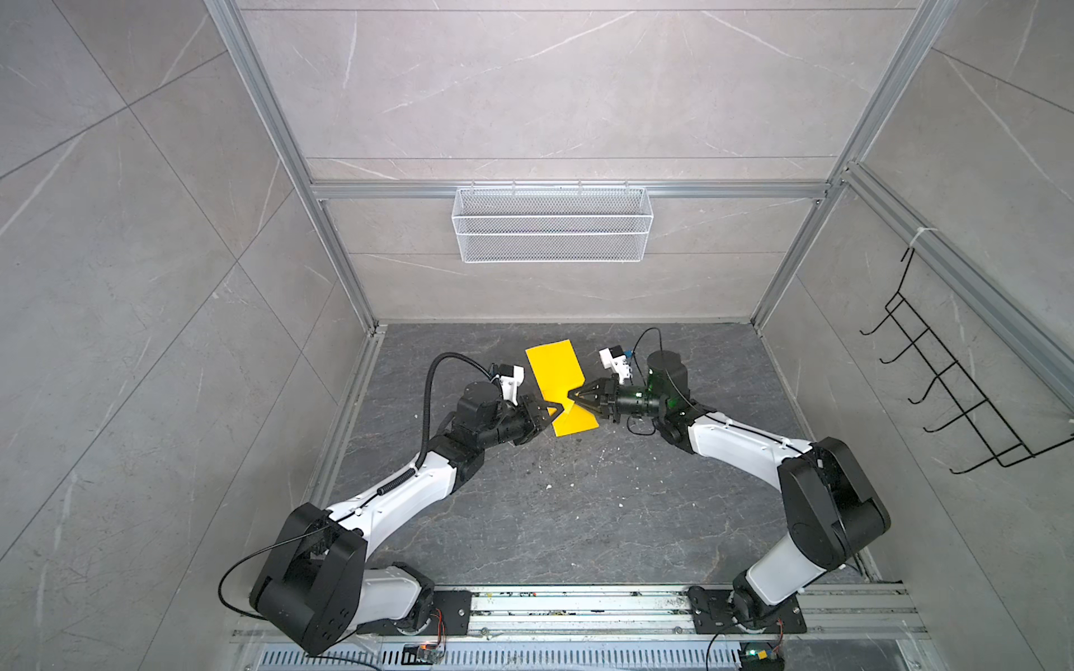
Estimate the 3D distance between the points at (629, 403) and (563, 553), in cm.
33.8
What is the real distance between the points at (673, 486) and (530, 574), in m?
0.364
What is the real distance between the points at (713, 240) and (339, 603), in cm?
107.5
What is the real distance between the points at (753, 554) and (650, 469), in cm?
25.3
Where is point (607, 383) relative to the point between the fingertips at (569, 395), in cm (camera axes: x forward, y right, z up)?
-6.7, 6.6, 2.7
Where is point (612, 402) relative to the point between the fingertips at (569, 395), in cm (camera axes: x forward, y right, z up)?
-8.3, 7.3, -0.6
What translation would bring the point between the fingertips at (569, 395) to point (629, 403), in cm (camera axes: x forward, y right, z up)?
-6.3, 10.8, -1.0
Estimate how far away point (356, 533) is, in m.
0.442
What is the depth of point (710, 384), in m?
1.096
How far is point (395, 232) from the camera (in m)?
1.046
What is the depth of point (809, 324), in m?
1.061
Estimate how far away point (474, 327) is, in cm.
122.3
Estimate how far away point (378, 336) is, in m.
1.229
